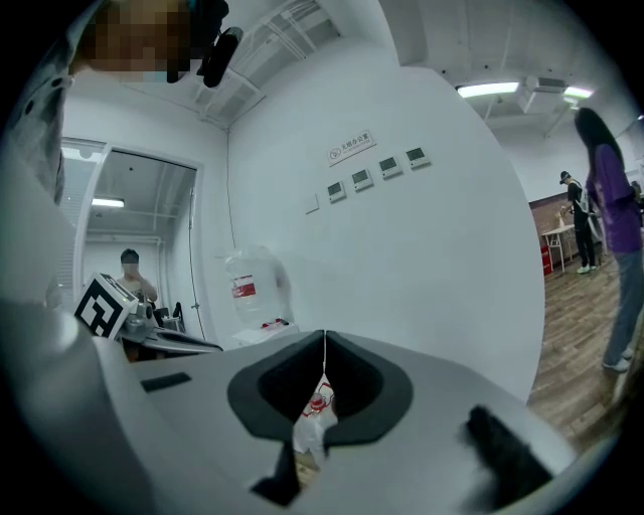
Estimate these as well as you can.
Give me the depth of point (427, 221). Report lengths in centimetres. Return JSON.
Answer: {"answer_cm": 51.8}
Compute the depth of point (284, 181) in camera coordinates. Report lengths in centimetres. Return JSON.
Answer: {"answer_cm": 88.6}
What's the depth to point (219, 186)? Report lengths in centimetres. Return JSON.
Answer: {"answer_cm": 128.5}
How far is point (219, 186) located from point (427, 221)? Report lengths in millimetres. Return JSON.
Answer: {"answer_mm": 1750}
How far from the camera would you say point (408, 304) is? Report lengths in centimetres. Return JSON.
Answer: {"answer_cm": 55.5}
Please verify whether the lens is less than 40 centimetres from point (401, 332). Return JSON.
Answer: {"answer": false}
